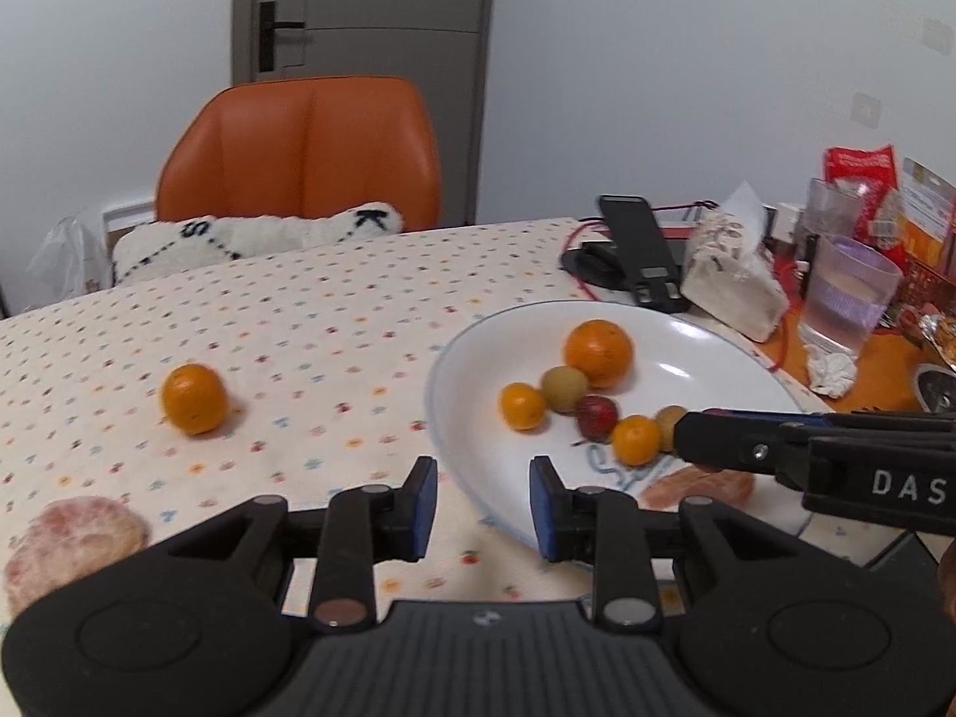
Prompt: 2cm: is the large orange at pixel [598, 351] wider than that? Answer yes or no.
Response: Yes.

Prompt: What distance separates the dotted tablecloth at pixel [306, 333] from the white cushion at pixel [253, 233] (centimeters)?
Response: 40.2

Prompt: What's the red fruit at pixel [597, 415]'s width (centimeters)?
Response: 2.3

Prompt: How wide should I open the fingers to get around the greenish-brown fruit at pixel [565, 389] (centimeters)?
Response: 2.4

Prompt: Is it the orange chair at pixel [306, 147] or the greenish-brown fruit at pixel [565, 389] that's closer to the camera?
Response: greenish-brown fruit

Prompt: Depth-wise, the red fruit at pixel [597, 415] or the white cushion at pixel [253, 233]: which comes first?
Response: red fruit

Prompt: Who's closer to the camera, the dotted tablecloth at pixel [306, 333] or the loose orange at pixel [194, 397]?
Response: loose orange

